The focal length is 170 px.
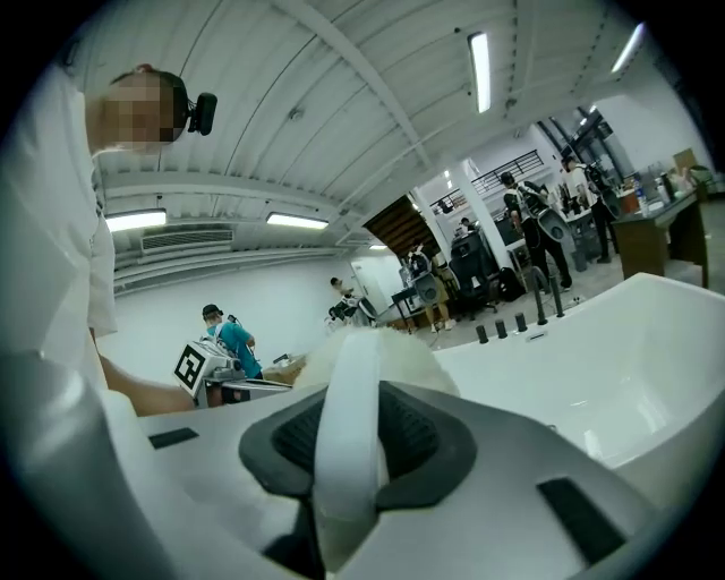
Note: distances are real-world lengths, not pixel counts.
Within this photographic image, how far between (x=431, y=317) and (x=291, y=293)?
8.891 ft

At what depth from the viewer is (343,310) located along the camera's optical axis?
10.179 ft

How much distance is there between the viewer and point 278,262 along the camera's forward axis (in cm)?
335.8

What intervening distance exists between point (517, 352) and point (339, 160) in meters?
2.753

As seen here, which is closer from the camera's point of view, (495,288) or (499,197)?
(495,288)

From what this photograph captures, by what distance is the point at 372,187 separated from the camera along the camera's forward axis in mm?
2948

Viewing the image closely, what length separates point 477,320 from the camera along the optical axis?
2.299 meters

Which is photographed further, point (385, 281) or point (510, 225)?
point (385, 281)

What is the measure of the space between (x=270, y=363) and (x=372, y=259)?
4331 millimetres

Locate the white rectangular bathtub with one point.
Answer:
(641, 339)

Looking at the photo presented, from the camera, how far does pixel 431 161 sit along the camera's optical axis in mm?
2585

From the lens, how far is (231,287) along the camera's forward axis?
2504mm

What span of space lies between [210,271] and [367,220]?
3.260 meters

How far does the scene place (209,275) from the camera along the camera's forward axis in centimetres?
224.6

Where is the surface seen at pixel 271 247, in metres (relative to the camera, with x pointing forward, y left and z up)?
(3.315, 1.944, 1.041)

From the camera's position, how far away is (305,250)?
140.38 inches

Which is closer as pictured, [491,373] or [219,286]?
[491,373]

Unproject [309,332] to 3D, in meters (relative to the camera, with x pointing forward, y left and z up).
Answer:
(3.373, 1.084, -0.732)
